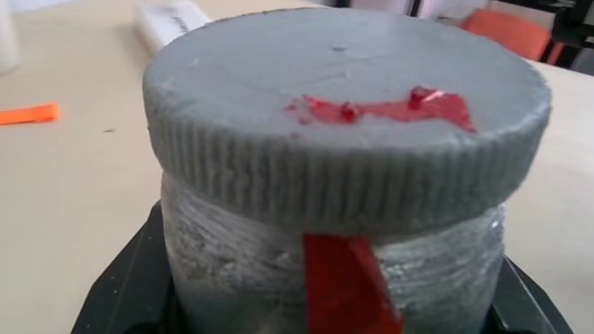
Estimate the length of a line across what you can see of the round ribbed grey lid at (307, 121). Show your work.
True size ≈ 5.0 cm
Endpoints: (149, 121), (546, 121)
Size in pixels = 546 - 149 = 397 px
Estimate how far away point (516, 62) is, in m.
0.06
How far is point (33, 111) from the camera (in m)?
0.38
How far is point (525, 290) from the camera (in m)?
0.06
